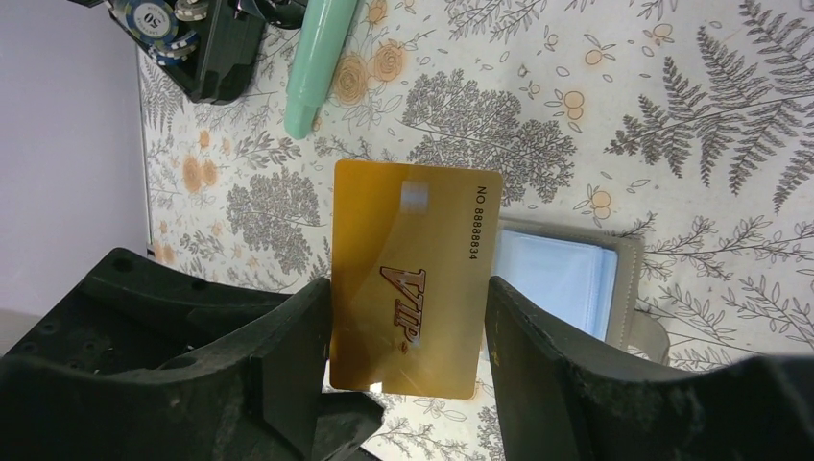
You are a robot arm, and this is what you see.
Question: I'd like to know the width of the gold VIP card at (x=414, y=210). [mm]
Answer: I'd say 51 millimeters.

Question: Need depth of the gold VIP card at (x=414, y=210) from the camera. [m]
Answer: Maybe 0.130 meters.

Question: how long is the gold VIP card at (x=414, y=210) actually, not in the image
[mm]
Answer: Estimated 79 millimeters.

